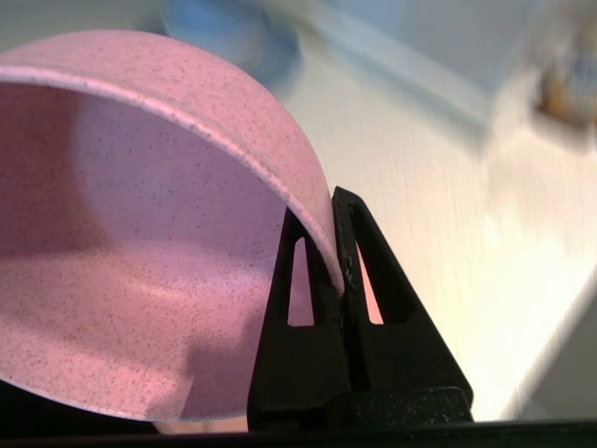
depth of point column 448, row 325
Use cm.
33.1
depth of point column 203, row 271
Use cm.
19.1
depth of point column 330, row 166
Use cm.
44.6
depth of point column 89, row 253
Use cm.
17.8
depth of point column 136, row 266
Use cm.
18.7
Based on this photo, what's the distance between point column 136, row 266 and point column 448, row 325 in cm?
25.1
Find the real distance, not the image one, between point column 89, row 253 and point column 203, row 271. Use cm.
4.9
